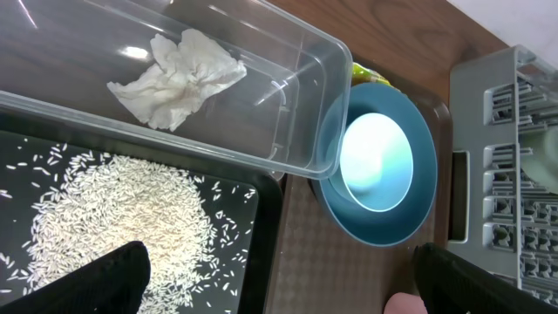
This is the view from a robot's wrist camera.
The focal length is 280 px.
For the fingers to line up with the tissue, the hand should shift 8.1 cm left.
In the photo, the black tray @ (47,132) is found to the left of the gripper.
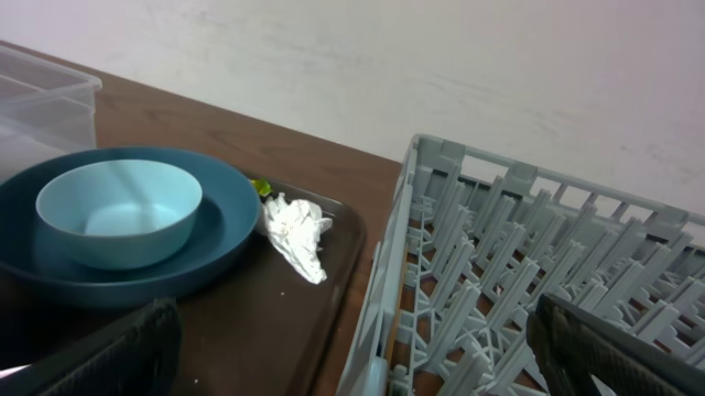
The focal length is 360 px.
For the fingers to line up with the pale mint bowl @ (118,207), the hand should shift 22.4 cm left.
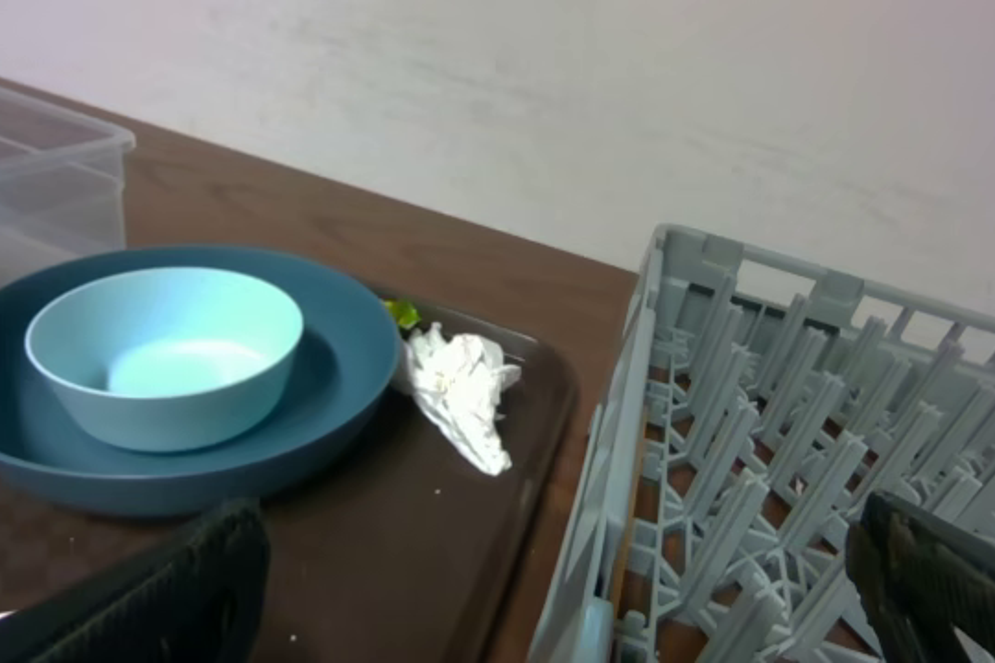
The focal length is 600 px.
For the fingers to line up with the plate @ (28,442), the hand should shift 23.8 cm left.
